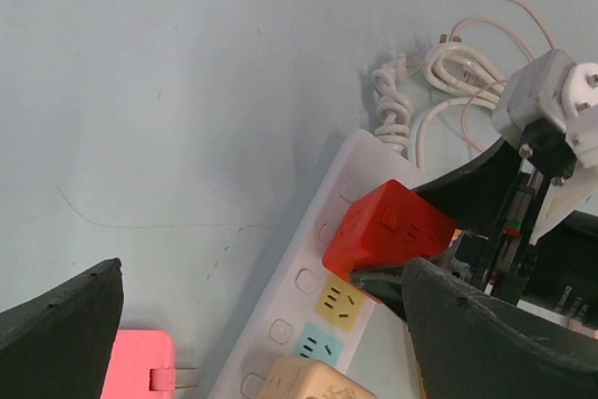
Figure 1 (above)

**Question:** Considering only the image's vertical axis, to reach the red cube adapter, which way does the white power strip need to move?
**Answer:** up

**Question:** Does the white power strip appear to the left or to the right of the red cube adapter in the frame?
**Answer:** left

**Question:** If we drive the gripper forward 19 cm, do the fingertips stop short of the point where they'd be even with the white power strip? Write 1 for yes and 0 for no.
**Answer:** 0

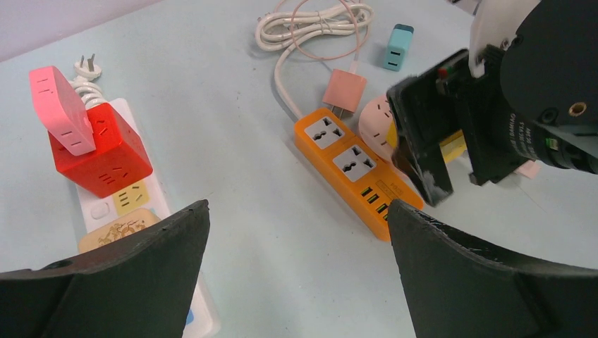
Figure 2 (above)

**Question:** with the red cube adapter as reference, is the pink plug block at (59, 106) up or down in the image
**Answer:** up

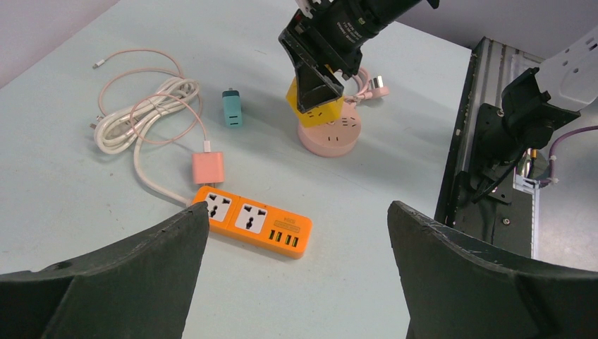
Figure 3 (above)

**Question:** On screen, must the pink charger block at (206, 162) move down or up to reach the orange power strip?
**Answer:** down

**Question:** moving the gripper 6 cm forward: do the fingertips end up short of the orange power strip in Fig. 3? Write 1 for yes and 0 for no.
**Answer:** 1

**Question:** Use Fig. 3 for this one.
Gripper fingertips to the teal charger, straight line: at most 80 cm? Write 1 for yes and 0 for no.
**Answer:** 1

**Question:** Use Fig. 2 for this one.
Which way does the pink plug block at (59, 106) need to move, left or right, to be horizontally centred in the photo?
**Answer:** right

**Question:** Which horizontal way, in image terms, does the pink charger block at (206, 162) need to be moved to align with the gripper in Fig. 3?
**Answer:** right

